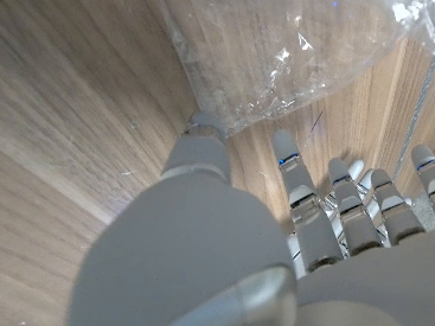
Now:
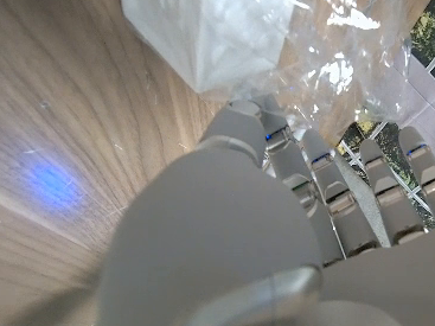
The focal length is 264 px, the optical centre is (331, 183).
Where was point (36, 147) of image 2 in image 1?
[130, 169]
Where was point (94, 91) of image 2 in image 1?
[174, 113]
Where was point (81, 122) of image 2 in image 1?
[166, 145]
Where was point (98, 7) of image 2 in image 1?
[170, 23]
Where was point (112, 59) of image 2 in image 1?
[186, 79]
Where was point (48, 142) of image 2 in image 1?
[139, 165]
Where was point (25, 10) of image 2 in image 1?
[108, 29]
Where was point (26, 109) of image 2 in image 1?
[119, 130]
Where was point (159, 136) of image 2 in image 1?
[238, 163]
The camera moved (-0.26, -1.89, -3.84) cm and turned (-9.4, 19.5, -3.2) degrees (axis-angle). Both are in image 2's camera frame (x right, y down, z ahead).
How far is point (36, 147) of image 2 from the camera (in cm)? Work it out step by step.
Same point in image 1: (130, 169)
Lens distortion: small
Corrected for the turn = (130, 169) rotated by (9.4, -19.5, 3.2) degrees = (-82, 87)
Shift in x = -82 - 36 = -118 px
Pixels from centre = -82 - 331 = -413 px
Depth = (focal length * move right - pixels from centre * move ahead) / shift = (264 * (-0.26) - (-413) * (-3.84)) / (-118) = (-68.64 - 1585.92) / (-118) = -1654.56 / (-118) = 14.0 cm
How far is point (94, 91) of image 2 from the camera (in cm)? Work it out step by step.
Same point in image 1: (174, 113)
Lens distortion: small, but non-square pixels can throw off triangulation
Depth by eye ≈ 14.3 cm
